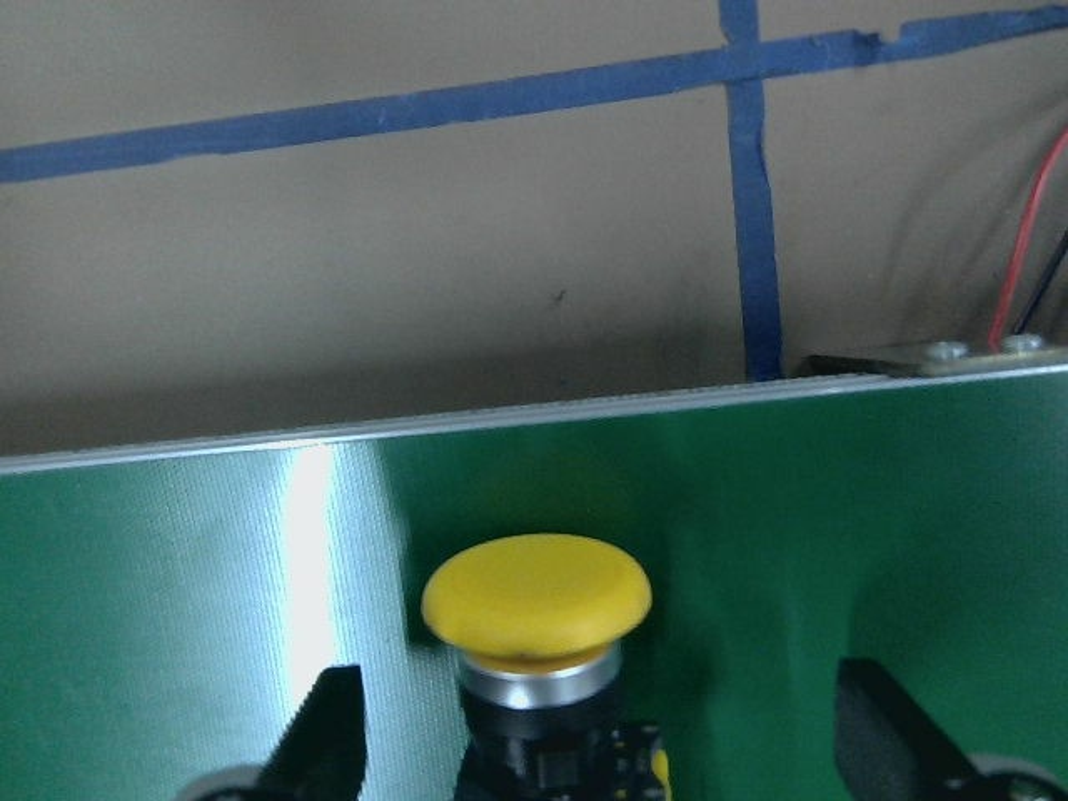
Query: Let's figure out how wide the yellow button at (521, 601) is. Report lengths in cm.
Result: 2.7 centimeters
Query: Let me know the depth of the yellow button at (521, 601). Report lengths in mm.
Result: 137 millimeters
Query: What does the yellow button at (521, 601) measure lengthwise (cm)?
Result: 4.2 centimeters
